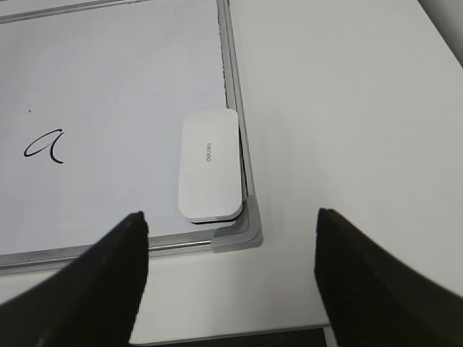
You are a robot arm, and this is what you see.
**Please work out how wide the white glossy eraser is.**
Somewhere near 2.5 in.

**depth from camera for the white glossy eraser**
14.6 in or so.

